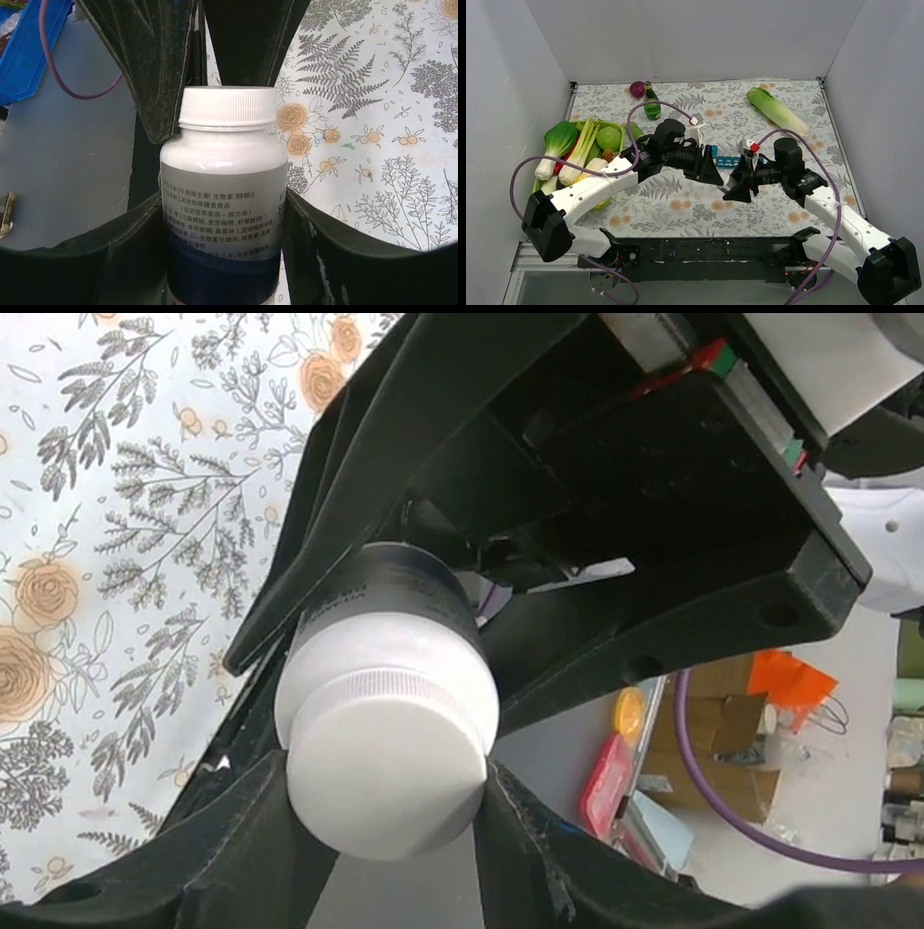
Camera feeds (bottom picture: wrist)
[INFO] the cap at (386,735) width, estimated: 0.038 meters.
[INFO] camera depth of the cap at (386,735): 0.125 meters.
